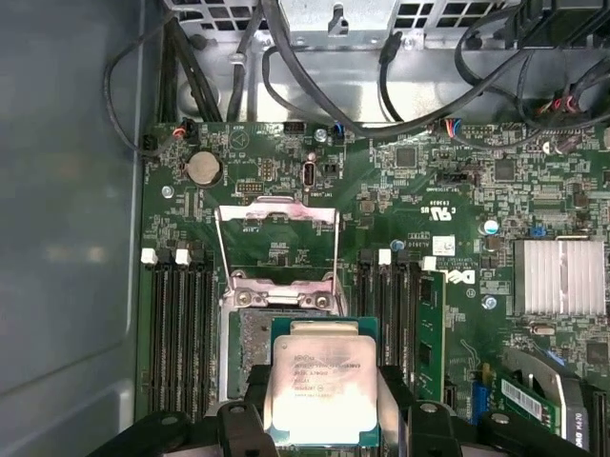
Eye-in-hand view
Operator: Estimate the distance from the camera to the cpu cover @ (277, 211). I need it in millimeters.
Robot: Around 227 mm
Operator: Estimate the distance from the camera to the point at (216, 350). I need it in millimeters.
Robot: Around 228 mm
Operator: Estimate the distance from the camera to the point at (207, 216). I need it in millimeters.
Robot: Around 233 mm
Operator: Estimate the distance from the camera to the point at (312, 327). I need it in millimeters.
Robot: Around 162 mm
